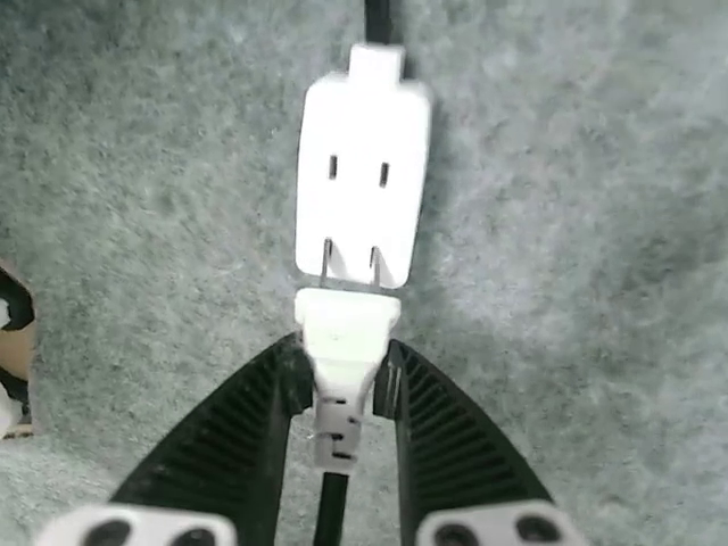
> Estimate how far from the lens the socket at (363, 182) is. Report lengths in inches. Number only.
4.7
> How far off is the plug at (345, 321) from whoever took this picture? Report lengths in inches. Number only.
4.6
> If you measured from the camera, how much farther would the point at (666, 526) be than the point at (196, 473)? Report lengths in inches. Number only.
3.7
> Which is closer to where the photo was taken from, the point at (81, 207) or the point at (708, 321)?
point at (708, 321)
